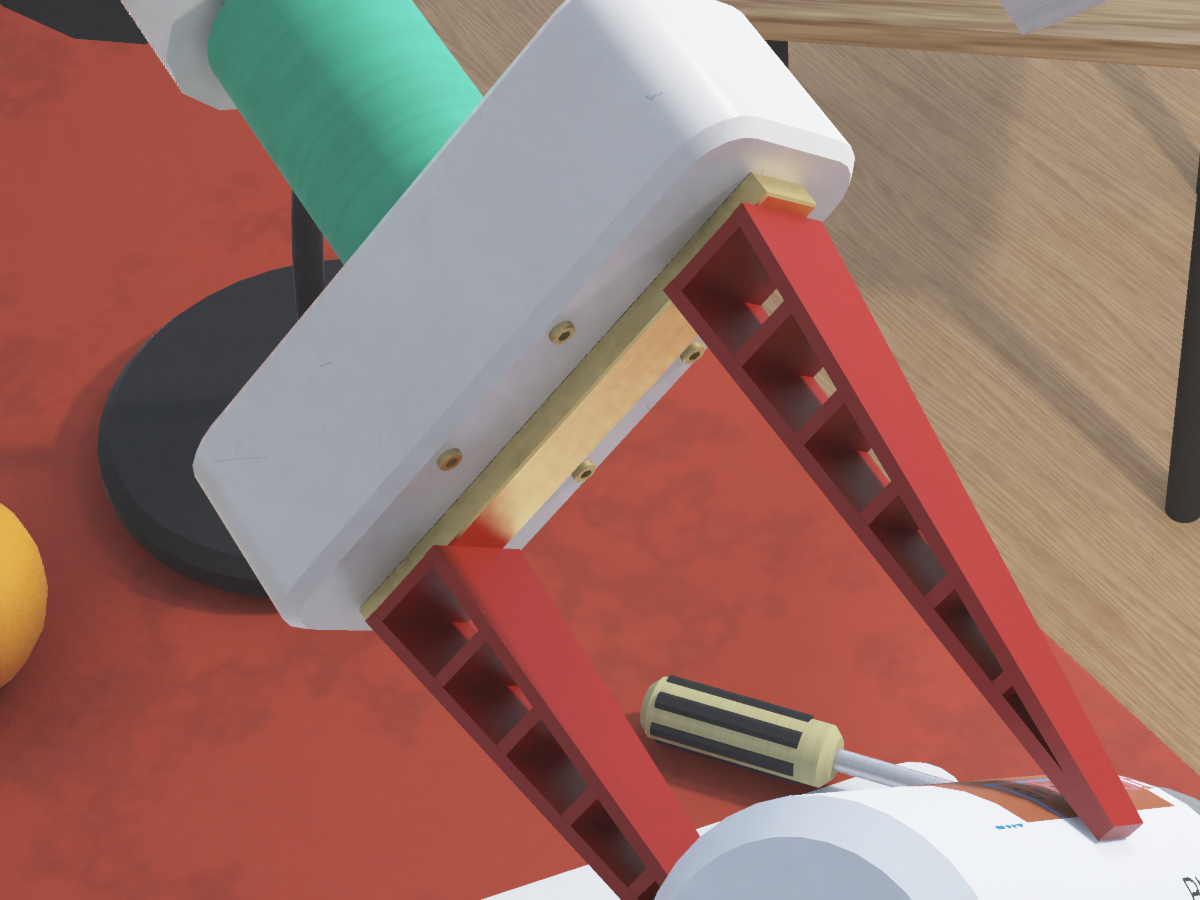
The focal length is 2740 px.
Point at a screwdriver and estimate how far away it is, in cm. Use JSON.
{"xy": [759, 736], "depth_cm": 81.5}
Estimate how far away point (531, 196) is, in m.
0.491
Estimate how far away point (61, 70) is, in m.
1.107
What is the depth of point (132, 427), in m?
0.930
